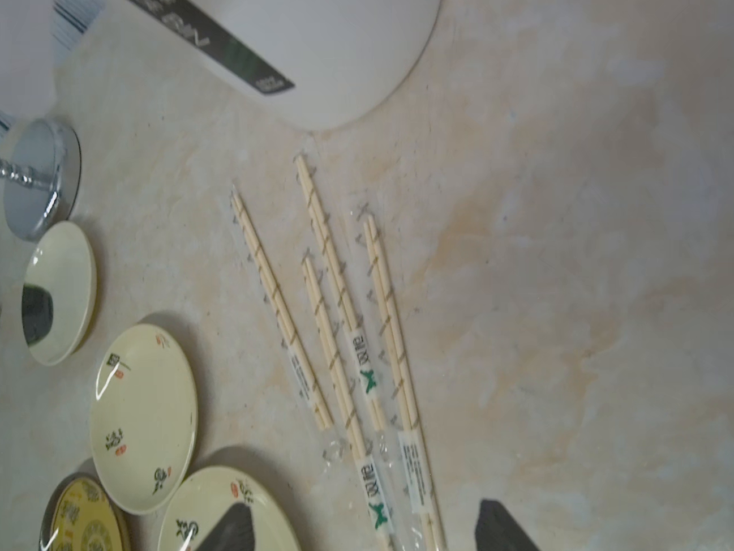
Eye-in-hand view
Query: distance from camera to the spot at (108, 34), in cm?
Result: I'd say 45.1 centimetres.
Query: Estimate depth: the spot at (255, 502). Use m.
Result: 0.265 metres, roughly.
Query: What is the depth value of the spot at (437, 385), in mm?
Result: Maybe 220 millimetres.
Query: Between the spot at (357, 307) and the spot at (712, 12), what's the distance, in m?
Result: Roughly 0.222 metres.
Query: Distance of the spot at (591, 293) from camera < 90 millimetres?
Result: Nope
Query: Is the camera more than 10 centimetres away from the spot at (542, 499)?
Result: Yep
